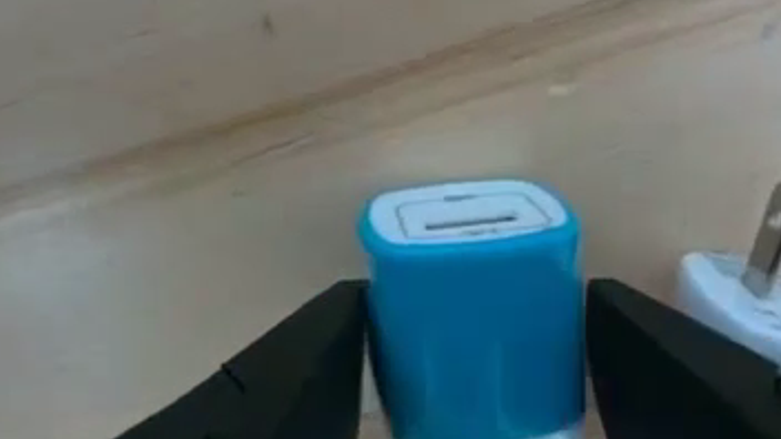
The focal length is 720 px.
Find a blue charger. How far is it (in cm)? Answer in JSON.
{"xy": [473, 309], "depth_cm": 9.1}
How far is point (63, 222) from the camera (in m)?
0.111
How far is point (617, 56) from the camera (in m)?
0.105
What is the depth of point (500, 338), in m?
0.092
